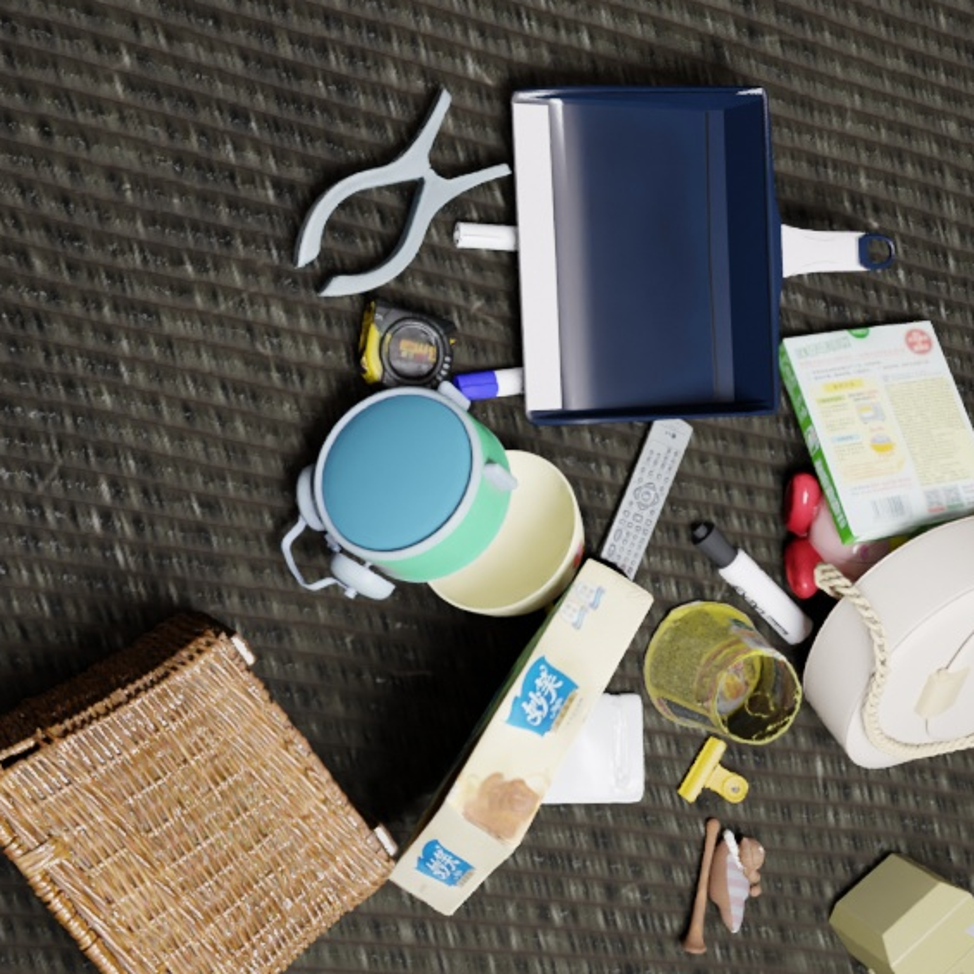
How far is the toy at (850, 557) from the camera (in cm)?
123.1
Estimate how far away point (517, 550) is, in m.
1.077
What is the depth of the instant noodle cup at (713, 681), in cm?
117.1
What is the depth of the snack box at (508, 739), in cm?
104.8
